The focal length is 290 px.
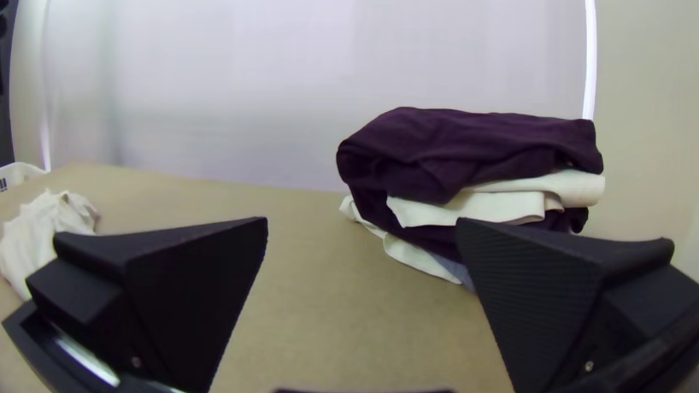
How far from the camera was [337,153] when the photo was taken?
0.356 m

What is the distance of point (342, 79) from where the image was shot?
0.584 m

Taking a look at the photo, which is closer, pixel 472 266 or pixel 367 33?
pixel 472 266

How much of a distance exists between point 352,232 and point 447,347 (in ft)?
0.756

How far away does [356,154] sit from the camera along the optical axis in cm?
34.7

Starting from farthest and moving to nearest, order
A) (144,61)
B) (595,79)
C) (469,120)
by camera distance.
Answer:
(144,61), (595,79), (469,120)

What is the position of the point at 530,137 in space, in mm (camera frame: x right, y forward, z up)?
(168, 232, 49)

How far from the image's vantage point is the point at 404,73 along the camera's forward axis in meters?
0.566

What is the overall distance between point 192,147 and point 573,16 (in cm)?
102.7

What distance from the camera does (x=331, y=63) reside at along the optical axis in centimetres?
57.4

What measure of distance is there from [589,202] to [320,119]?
0.534 meters

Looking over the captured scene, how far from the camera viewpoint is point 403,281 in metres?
0.316

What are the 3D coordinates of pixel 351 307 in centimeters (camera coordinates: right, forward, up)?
(0.1, 27.7, -11.1)

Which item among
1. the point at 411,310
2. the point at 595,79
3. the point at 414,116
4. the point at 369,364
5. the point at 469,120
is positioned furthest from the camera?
the point at 595,79

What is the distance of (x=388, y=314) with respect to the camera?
267 mm

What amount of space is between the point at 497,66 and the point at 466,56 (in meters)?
0.075

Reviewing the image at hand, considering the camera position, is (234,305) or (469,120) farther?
(469,120)

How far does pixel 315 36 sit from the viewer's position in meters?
0.555

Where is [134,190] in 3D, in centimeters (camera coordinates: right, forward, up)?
(-45.8, 50.4, -0.7)

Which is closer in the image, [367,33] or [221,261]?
[221,261]

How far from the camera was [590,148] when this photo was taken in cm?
21.0

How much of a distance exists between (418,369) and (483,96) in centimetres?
55.9

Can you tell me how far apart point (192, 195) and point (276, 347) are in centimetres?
39.7
